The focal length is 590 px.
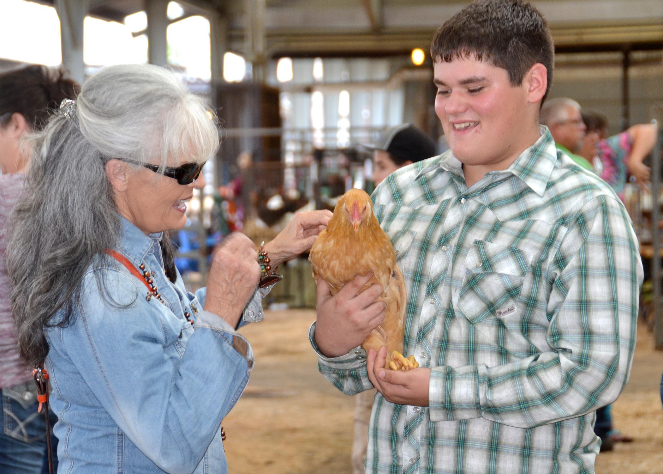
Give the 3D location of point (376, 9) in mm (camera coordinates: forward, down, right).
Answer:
(14469, -5545, 1089)

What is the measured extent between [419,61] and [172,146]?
13679mm

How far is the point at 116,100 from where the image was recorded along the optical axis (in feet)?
4.51

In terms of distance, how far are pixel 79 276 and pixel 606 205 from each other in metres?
1.18

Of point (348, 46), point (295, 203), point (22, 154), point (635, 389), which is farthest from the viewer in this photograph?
point (348, 46)

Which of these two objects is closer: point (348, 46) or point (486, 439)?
point (486, 439)

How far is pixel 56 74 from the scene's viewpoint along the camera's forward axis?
2.37 m

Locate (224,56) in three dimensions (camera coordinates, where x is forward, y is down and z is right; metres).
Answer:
(16.28, -4.95, -2.92)

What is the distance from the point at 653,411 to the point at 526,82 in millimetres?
4360

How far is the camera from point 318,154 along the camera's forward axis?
10945 mm

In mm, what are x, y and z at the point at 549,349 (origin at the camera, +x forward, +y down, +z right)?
(1396, 265, 512)

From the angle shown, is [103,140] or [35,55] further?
[35,55]

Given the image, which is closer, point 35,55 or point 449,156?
point 449,156

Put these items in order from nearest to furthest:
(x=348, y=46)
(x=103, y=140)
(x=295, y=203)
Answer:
(x=103, y=140)
(x=295, y=203)
(x=348, y=46)

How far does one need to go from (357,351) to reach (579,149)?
347 cm

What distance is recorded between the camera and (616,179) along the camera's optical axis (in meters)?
5.56

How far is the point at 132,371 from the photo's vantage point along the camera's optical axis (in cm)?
126

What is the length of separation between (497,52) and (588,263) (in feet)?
1.82

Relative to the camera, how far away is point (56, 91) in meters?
2.35

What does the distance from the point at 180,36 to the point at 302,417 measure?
43.2 feet

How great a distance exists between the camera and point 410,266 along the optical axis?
1.62m

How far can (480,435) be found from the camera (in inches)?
56.5

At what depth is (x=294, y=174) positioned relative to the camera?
421 inches
